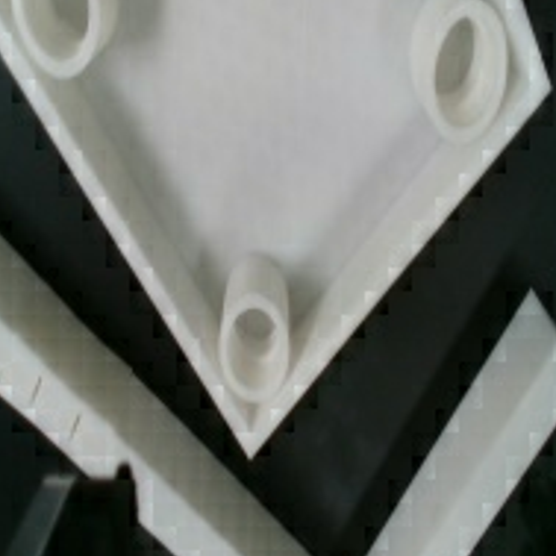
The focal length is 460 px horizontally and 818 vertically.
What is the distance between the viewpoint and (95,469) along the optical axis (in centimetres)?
23.1

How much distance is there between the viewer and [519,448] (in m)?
0.226

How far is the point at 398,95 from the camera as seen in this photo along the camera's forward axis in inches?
8.20

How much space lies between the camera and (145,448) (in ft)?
0.767

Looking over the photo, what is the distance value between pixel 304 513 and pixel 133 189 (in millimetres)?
141

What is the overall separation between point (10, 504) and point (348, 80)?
0.230 meters

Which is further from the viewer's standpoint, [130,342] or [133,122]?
[130,342]

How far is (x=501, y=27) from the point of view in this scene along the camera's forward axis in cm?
17.6

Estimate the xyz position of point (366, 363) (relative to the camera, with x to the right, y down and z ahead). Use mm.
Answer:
(47, 26, 248)

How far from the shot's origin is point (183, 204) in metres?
0.224

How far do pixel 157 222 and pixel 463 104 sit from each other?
0.142m

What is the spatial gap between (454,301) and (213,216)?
12.6 centimetres

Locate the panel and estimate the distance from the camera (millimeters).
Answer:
(245,145), 216 millimeters

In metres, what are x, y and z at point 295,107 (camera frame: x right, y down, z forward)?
(0.008, -0.044, 0.211)

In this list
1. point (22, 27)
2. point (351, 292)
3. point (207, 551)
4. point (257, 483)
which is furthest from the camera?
point (257, 483)

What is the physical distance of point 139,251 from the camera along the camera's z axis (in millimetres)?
205

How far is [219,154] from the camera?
8.56 inches

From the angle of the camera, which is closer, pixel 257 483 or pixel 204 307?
pixel 204 307
